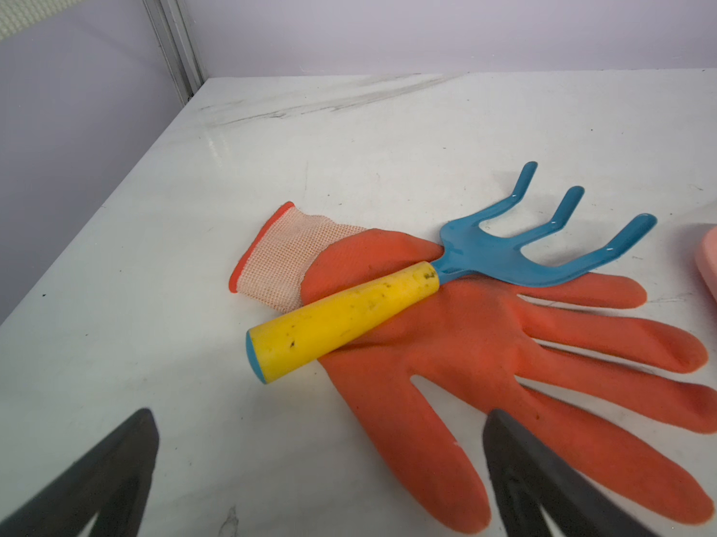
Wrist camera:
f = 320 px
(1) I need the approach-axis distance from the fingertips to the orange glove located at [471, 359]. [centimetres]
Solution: 4.5
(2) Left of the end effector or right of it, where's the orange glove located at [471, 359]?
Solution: right
